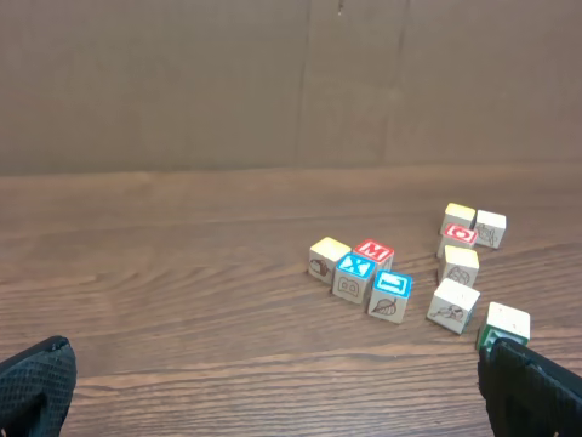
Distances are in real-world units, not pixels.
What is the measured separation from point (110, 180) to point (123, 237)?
0.158 metres

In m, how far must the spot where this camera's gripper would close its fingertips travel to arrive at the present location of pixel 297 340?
0.235

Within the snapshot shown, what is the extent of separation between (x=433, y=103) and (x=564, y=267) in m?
0.316

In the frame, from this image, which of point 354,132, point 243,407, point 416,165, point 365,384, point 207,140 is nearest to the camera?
point 243,407

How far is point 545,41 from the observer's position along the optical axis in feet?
2.042

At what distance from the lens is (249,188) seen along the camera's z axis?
1.824 feet

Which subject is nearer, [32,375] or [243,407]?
[32,375]

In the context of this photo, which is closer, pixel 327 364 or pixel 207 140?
pixel 327 364

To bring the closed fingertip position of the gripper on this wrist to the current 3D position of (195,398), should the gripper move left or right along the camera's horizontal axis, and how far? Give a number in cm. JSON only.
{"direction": "left", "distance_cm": 6.1}

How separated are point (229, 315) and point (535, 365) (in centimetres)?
28.5

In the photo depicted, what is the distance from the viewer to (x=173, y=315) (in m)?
0.335

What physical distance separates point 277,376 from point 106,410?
0.118 m

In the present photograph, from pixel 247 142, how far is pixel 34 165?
0.315 meters

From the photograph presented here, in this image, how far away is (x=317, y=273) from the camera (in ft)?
1.274

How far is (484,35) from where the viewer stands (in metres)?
0.600

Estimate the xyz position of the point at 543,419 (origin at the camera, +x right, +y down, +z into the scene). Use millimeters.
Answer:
(48, 38, 76)

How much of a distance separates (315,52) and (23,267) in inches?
17.84

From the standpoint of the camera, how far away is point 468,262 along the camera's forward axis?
0.380m

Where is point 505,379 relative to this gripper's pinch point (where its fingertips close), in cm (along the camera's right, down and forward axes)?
(5.2, 0.1, -0.7)

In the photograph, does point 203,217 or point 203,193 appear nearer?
point 203,217

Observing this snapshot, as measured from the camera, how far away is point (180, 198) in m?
0.517

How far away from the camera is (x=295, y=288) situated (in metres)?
0.377

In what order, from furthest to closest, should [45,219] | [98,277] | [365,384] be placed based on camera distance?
[45,219] → [98,277] → [365,384]

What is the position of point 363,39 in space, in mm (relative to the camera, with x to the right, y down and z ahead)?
(103, -256, 567)

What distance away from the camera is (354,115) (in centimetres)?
61.8

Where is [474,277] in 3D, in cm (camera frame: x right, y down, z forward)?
(17.4, 5.6, 37.9)

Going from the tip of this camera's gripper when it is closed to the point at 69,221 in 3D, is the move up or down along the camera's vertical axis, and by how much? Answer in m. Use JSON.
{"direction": "up", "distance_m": 0.030}
